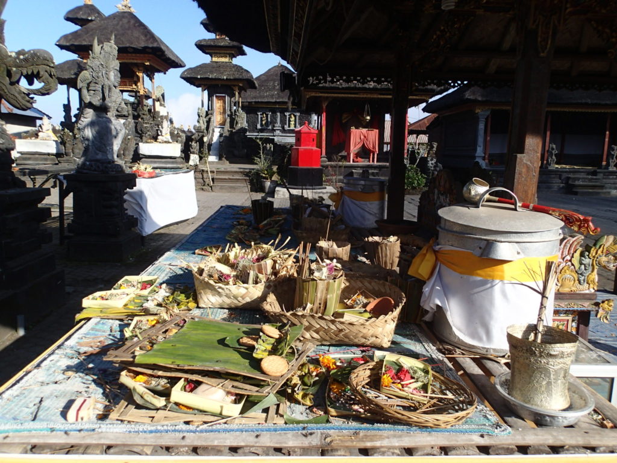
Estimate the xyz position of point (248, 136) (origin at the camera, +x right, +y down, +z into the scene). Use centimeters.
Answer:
(-342, -541, 2478)

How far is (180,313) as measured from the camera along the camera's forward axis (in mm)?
2922

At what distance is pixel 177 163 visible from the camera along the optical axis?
15.7 meters

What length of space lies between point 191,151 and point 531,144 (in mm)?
17865

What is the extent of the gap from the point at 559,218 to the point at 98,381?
308 cm

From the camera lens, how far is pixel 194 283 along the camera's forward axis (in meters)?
3.73

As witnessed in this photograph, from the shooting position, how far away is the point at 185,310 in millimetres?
3207

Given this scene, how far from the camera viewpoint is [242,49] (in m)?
26.8

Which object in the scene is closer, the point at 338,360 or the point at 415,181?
the point at 338,360

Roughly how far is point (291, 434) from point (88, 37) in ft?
88.9

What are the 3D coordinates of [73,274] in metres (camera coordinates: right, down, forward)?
(-3.59, 0.66, 6.65)

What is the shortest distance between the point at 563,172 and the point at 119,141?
1882 centimetres

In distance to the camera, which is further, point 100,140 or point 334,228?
point 100,140

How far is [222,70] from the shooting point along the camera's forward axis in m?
24.8

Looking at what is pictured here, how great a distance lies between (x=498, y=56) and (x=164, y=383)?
6.42 meters

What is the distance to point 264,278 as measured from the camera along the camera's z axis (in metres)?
3.33

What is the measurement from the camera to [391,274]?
11.8 feet

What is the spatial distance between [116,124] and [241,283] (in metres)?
5.50

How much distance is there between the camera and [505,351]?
2625mm

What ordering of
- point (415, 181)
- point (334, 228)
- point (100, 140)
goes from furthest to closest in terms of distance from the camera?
1. point (415, 181)
2. point (100, 140)
3. point (334, 228)

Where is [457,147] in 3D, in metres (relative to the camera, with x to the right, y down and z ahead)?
(7.28, -4.12, 21.31)

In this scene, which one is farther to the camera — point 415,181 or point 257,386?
point 415,181

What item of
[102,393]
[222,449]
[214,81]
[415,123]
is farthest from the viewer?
[415,123]
